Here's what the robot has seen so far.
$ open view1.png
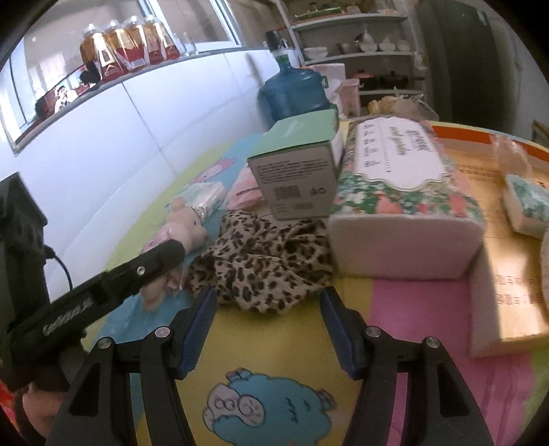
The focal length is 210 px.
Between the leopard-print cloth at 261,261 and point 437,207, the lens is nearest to point 437,207.
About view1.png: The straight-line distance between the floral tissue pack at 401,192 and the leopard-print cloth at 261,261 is 9.1 centimetres.
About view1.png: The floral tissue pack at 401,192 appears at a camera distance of 8.3 centimetres.
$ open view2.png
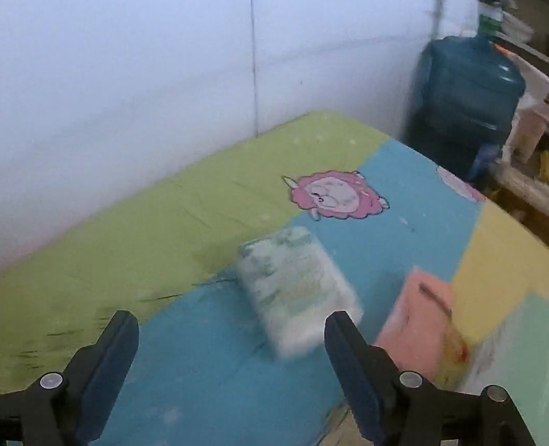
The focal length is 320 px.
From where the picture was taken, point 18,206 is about 19.2 centimetres away.
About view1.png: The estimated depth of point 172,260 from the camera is 13.2 centimetres.
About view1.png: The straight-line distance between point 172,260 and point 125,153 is 32.5 centimetres.
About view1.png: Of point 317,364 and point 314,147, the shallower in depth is point 317,364.
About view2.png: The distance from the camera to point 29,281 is 19.2 centimetres.
